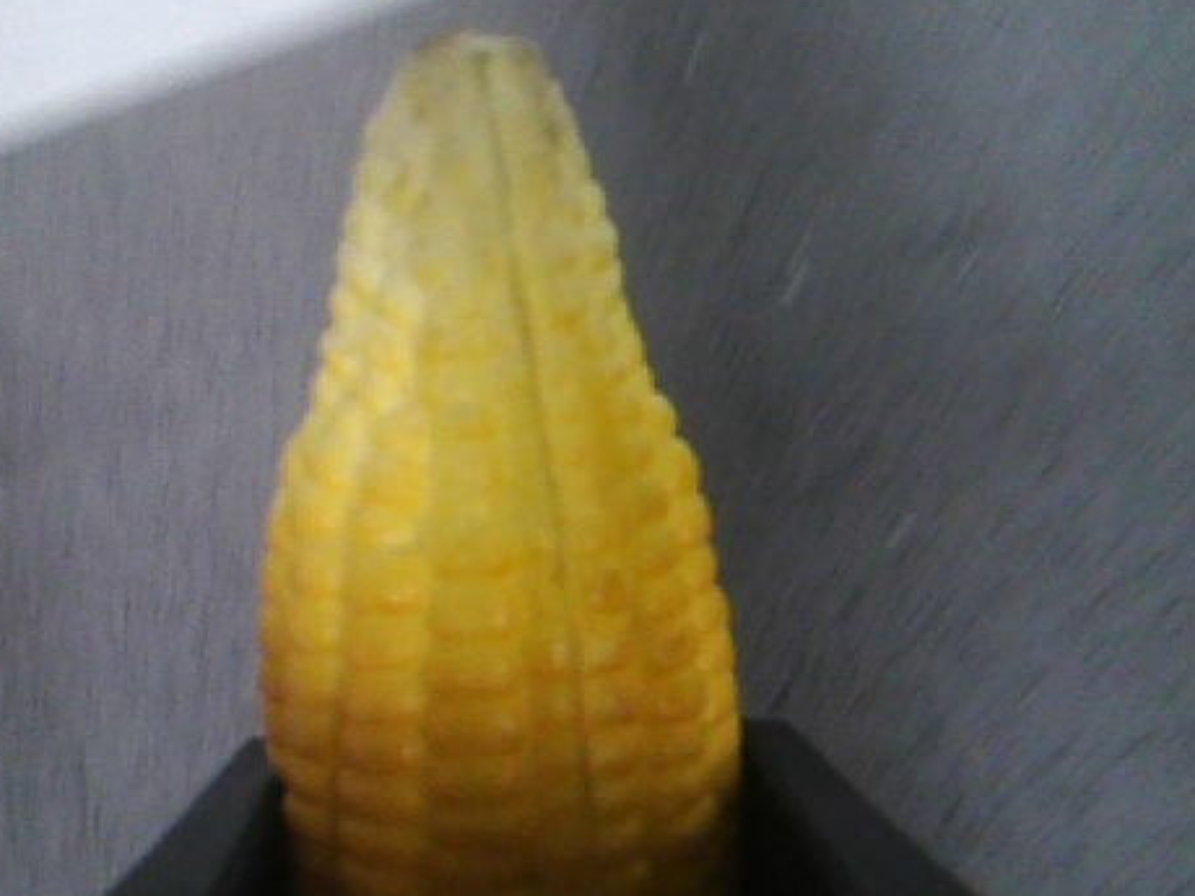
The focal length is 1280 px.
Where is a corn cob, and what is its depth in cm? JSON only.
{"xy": [505, 705], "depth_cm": 9.4}
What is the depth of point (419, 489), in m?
0.096
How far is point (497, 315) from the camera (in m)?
0.096
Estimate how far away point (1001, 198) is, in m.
0.365
